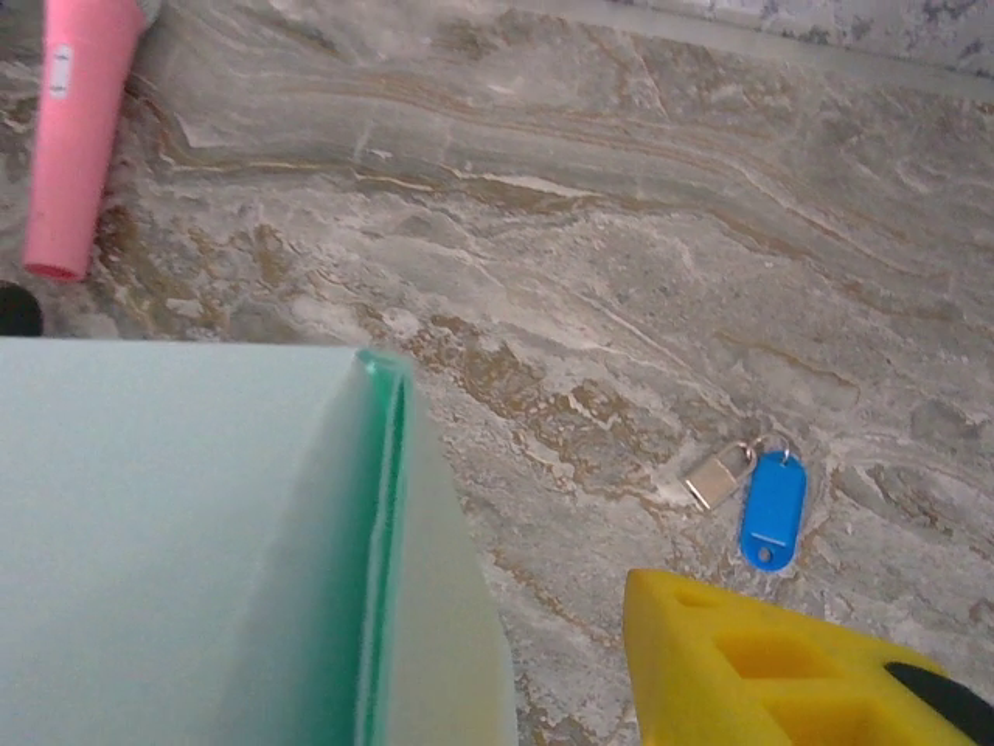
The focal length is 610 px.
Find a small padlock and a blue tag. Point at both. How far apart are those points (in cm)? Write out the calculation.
Small padlock: at (719, 474), depth ~ 25.1 cm
Blue tag: at (774, 504), depth ~ 24.7 cm
Gap across the image ~ 2.4 cm
Depth gap = 25.1 - 24.7 = 0.4 cm
Straight-line distance = sqrt(gap across the image**2 + depth gap**2) = sqrt(2.4**2 + 0.4**2) = 2.4 cm
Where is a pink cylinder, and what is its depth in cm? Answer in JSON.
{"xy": [90, 34], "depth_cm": 26.1}
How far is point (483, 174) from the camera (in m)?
0.291
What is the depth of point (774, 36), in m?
0.343
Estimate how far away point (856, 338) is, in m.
0.276
